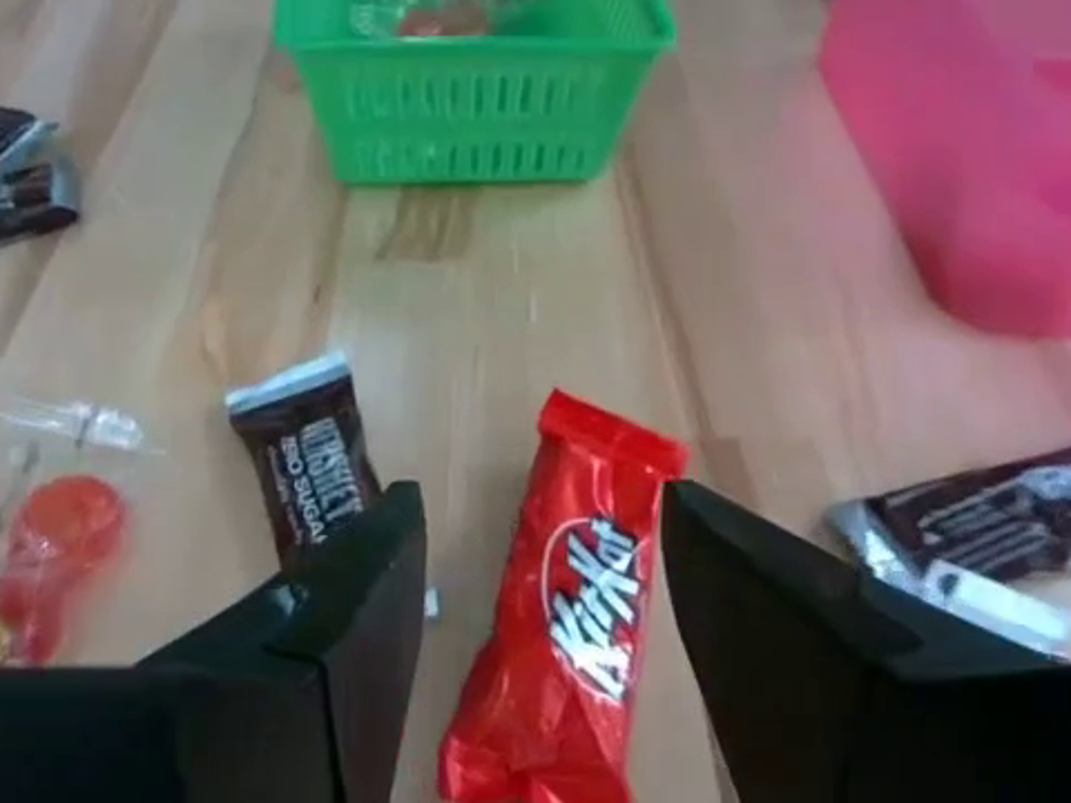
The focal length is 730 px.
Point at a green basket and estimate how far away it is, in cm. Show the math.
Pixel: (478, 92)
Edges: (309, 92), (639, 92)
Size in pixels = 639 − 309 = 330 px
Real size ≈ 9.6 cm
Distance from the camera = focal length × real size / size in pixels = 730 × 9.6 / 330 = 21.2 cm
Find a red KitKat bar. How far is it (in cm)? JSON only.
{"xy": [570, 601], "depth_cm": 14.4}
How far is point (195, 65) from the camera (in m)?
0.286
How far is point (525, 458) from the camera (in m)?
0.182
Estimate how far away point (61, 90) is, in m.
0.271
